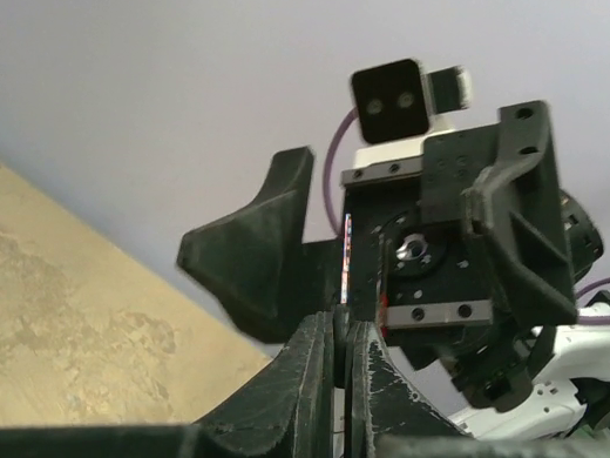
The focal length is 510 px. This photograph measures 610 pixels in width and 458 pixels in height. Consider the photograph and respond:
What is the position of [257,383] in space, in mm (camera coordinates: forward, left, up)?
(94, 9, -29)

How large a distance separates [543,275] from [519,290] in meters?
0.028

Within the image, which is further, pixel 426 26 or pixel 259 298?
pixel 426 26

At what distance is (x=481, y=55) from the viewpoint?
0.610 metres

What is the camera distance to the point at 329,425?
0.358 feet

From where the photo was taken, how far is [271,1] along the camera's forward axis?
0.649 meters

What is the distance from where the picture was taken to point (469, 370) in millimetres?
292

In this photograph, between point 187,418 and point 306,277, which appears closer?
point 306,277

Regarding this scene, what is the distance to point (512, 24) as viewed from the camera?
592mm

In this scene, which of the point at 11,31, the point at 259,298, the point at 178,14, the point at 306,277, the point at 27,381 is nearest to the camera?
the point at 259,298

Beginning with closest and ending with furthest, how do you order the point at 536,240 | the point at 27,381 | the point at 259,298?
the point at 536,240 → the point at 259,298 → the point at 27,381

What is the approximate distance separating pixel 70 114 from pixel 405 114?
615 mm

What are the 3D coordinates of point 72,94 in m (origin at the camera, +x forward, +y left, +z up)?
(0.741, 0.315, 0.183)

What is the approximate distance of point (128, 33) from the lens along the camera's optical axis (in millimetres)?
701

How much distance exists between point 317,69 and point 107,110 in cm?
29.9

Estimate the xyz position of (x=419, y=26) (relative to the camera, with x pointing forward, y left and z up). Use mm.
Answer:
(618, -143, 250)

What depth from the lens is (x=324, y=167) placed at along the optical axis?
0.674 meters

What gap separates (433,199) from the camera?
227 millimetres

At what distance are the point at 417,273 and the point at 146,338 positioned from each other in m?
0.479

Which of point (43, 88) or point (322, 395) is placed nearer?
point (322, 395)

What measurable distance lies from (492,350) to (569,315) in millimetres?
133

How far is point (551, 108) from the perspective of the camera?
0.607m

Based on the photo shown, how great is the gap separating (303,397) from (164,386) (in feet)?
1.769
